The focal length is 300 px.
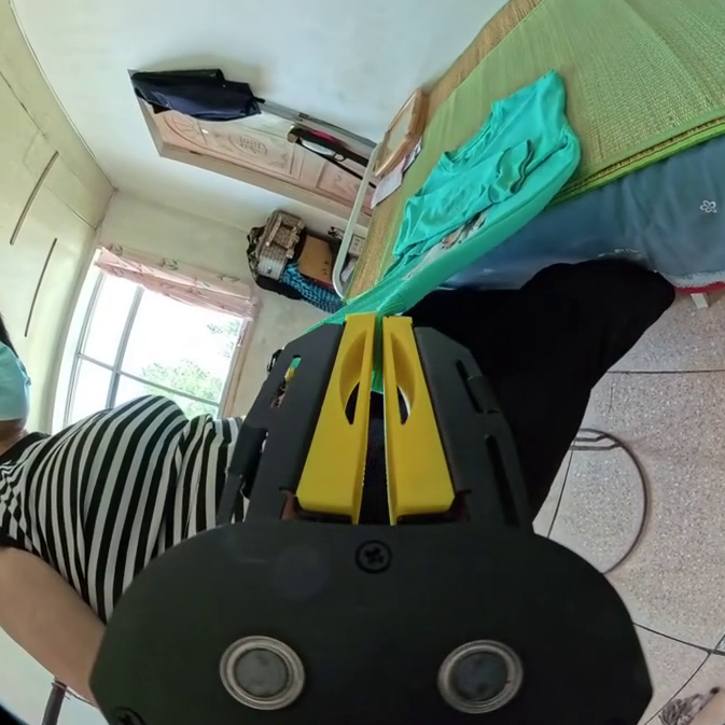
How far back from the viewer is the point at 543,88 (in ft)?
1.291

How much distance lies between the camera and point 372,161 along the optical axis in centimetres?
146.8

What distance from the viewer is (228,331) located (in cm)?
345.1

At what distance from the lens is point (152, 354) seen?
324.6cm

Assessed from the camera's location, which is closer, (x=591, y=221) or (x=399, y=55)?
(x=591, y=221)

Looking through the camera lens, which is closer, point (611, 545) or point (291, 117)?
point (611, 545)

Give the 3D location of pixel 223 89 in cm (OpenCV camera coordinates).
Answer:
(-85.6, -154.2, 119.9)

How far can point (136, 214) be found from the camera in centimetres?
282.8

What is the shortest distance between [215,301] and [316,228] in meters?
1.409

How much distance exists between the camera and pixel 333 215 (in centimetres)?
262.0

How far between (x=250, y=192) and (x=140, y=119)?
1.242 m

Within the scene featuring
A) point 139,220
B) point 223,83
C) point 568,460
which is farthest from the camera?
point 139,220

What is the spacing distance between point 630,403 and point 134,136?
3.693 m

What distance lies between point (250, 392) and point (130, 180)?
288.2cm

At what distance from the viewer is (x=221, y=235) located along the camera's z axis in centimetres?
320.9

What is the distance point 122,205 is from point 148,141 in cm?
141.1

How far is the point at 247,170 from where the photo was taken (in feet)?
7.453

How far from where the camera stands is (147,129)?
166.2 centimetres

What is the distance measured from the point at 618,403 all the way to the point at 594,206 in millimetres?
715

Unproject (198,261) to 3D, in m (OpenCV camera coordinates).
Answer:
(-1.951, -1.130, 3.156)

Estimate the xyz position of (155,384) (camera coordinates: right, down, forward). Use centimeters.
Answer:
(-255.1, 33.6, 329.0)

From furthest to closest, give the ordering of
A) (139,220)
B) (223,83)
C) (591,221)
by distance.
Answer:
(139,220)
(223,83)
(591,221)

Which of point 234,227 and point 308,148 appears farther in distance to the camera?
point 234,227
